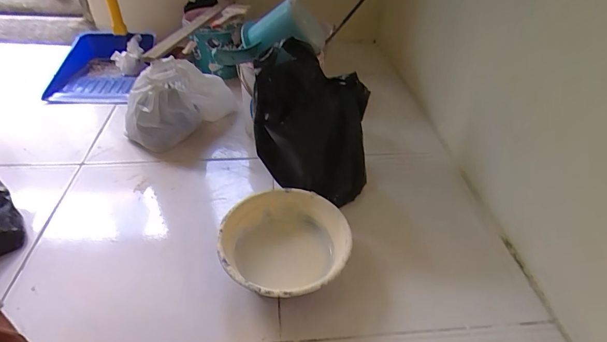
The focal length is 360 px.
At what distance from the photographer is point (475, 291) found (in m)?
0.559

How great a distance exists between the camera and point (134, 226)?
0.654 m

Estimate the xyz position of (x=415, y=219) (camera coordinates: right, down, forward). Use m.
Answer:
(0.208, 0.090, 0.670)

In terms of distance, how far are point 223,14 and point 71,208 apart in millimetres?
622

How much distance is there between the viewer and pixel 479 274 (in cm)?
58.3

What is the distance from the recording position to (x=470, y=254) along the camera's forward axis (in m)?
0.611

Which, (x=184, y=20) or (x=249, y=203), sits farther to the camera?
(x=184, y=20)

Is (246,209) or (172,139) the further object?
(172,139)

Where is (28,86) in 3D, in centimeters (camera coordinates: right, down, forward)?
(-96.2, -29.6, 125.4)

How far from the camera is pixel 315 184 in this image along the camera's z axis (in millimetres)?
672

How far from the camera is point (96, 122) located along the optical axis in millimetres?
1257

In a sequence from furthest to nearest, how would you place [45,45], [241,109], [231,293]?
1. [45,45]
2. [241,109]
3. [231,293]

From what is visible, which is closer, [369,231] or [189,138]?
[369,231]

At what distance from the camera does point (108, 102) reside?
0.963 m

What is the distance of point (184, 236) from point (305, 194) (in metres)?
0.230

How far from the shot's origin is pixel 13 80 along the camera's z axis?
1.255m

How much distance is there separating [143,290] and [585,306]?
0.682 m

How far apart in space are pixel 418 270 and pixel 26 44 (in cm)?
142.5

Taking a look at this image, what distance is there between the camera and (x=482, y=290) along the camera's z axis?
1.839 feet

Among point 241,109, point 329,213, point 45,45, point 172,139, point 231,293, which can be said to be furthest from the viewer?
point 45,45

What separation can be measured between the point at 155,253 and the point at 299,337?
11.57 inches

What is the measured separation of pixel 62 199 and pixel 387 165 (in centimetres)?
66.6

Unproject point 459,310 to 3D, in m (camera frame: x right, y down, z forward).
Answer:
(0.231, 0.207, 0.533)
